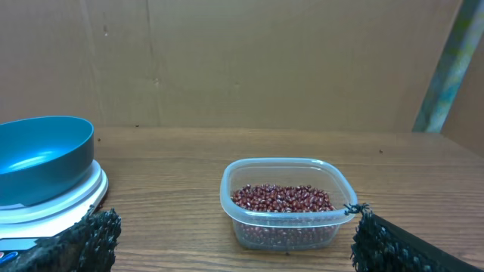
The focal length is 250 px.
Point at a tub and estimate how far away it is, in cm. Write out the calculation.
Pixel: (283, 170)
Edges: (289, 158), (289, 250)
Size in pixels = 250 - 158 = 92 px
Actual size ≈ 12.1 cm
Distance = focal length · actual size / size in pixels = 250 · 12.1 / 92 = 32.9 cm
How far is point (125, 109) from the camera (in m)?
0.61
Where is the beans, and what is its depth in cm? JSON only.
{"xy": [281, 198], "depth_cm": 32.1}
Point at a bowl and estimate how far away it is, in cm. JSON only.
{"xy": [41, 154], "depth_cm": 39.4}
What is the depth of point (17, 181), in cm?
27.0
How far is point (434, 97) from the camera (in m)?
0.59
